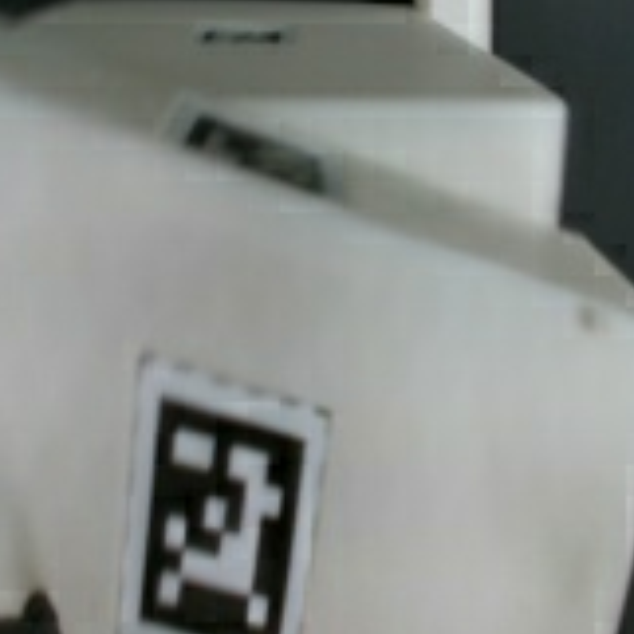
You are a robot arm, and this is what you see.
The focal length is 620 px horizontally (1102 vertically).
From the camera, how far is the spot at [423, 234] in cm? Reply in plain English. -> The estimated depth of the spot at [423, 234] from the camera is 8.3 centimeters.
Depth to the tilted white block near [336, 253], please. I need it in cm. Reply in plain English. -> The estimated depth of the tilted white block near [336, 253] from the camera is 8.0 centimeters.
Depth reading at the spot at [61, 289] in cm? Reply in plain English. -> The distance between the lens and the spot at [61, 289] is 7.9 centimeters.
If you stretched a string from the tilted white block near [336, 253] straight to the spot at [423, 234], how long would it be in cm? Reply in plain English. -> The Euclidean distance from the tilted white block near [336, 253] to the spot at [423, 234] measures 1.2 centimeters.
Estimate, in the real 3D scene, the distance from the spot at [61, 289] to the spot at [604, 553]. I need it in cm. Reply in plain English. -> The 3D distance between the spot at [61, 289] and the spot at [604, 553] comes to 7.8 centimeters.
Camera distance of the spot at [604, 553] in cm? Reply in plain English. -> The camera is separated from the spot at [604, 553] by 9.0 centimeters.
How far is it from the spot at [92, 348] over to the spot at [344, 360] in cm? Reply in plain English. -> Taking depth into account, the spot at [92, 348] and the spot at [344, 360] are 3.2 centimeters apart.
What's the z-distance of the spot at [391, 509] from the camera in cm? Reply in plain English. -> The distance from the camera to the spot at [391, 509] is 8.7 centimeters.
